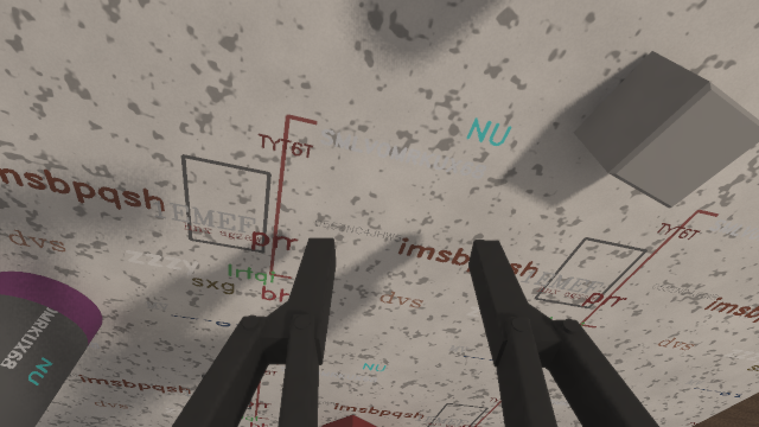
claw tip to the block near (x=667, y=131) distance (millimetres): 94
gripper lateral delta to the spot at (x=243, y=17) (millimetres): left 53
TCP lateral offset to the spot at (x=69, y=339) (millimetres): left 175
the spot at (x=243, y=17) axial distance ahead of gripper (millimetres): 27
